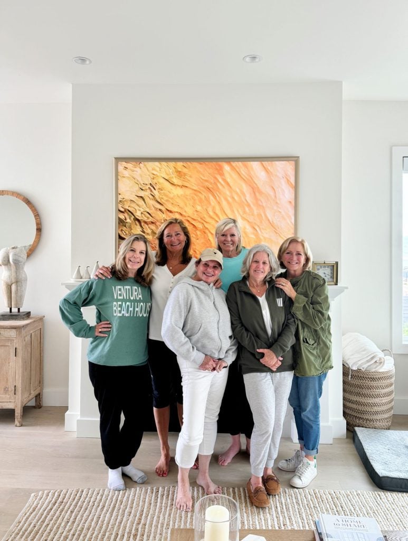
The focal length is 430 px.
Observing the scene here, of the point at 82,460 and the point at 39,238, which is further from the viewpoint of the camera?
the point at 39,238

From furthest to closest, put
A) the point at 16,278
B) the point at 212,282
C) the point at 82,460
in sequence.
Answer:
1. the point at 16,278
2. the point at 82,460
3. the point at 212,282

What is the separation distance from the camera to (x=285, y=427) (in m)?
3.21

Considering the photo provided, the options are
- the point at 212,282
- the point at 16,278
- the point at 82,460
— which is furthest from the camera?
the point at 16,278

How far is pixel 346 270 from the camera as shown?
3678 mm

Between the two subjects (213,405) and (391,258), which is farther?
(391,258)

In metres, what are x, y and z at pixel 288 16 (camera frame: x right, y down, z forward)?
(0.46, -1.37, 2.31)

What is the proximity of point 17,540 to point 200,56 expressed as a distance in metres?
2.91

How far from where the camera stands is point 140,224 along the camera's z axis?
3.31 metres

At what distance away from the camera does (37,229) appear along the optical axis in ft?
12.2

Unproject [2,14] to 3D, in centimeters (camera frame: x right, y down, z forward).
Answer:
(-109, -138, 230)

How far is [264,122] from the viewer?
3.25m

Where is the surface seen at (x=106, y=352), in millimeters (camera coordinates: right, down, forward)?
(-538, 452, 2352)

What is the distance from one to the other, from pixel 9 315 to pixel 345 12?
317 cm

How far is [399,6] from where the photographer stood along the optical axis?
2203 millimetres

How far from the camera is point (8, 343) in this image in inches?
131

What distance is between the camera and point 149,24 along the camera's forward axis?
241 cm

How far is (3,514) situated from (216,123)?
2837 mm

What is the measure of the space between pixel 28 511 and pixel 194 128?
8.84ft

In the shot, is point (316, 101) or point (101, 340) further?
point (316, 101)

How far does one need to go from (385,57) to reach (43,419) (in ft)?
12.0

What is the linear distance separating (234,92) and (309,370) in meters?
2.11

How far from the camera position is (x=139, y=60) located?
2859 mm
